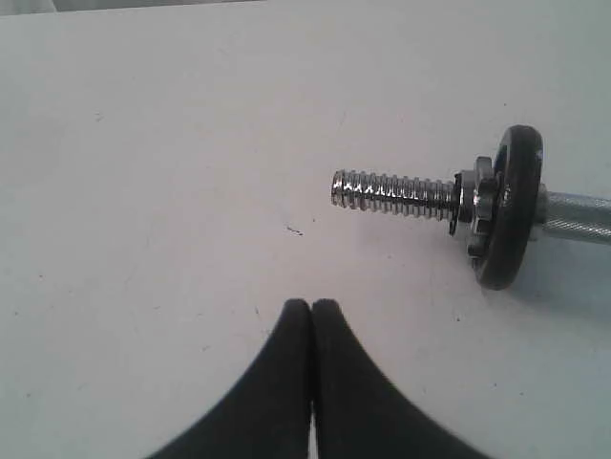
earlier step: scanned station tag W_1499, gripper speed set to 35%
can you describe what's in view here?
a metal dumbbell bar with a black weight plate on it sits on a pale, scuffed surface, running off the right edge of the photo. a dark gripper pokes in from the bottom, and the rest of the surface is mostly empty apart from some small dark marks.

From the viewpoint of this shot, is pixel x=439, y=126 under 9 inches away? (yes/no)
no

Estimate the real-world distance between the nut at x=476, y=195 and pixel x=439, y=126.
6.9 inches

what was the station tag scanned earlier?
W_1499

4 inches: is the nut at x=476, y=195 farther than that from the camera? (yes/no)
yes

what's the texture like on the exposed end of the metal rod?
ridged screw threads

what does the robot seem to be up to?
probably handling a dumbbell, though it isn't touching it yet

